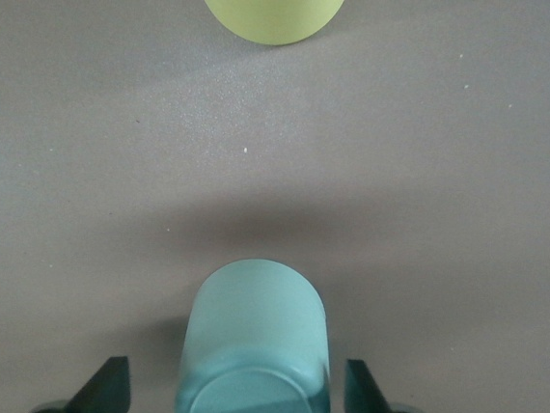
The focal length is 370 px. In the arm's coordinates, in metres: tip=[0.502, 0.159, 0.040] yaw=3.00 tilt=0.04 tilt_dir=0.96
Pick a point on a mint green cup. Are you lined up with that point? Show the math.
Mint green cup: pixel (255, 366)
Spot straight below the gripper: (241, 369)
Error right in the picture ≈ 0.008 m
Error up in the picture ≈ 0.021 m
Picture right, in the arm's axes = (cos(yaw), sin(yaw)) = (cos(3.00), sin(3.00)) = (-0.990, 0.141)
Picture up, in the arm's axes = (-sin(yaw), cos(yaw)) = (-0.141, -0.990)
Move = error right × picture right + error up × picture up = 0.008 × (-0.990, 0.141) + 0.021 × (-0.141, -0.990) = (-0.011, -0.020) m
Target = tip + move = (0.502, 0.159) + (-0.011, -0.020) = (0.491, 0.139) m
Length of the move = √((-0.011)² + (-0.020)²) = 0.023 m
Lined up (within 0.02 m)? 0.023 ≥ 0.02, so no
